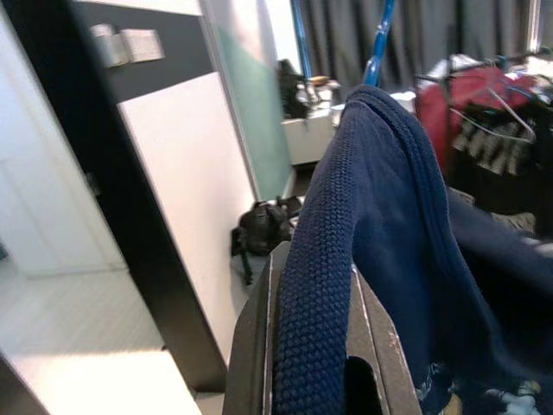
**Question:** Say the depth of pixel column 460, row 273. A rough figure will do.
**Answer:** 5in

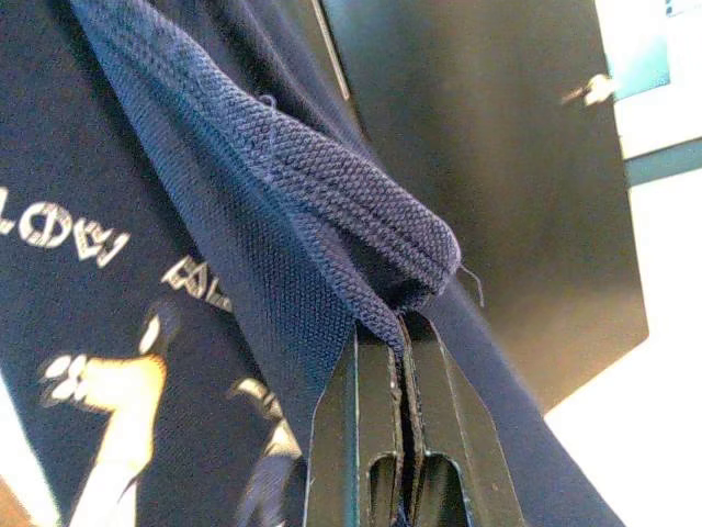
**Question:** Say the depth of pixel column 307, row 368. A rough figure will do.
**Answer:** 4in

